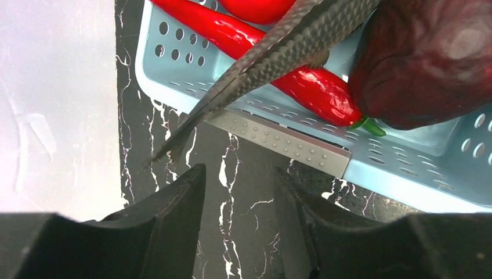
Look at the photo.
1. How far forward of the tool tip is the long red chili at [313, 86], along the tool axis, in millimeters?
46 millimeters
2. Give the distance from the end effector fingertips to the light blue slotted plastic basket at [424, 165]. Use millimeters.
105 millimeters
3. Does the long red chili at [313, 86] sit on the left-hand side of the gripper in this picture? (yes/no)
no
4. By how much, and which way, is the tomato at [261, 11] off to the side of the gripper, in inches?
0.6 inches right
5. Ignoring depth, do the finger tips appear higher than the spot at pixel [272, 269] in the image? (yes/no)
yes
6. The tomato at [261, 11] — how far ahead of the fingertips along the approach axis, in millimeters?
80 millimeters
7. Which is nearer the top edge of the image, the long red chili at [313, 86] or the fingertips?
the long red chili at [313, 86]
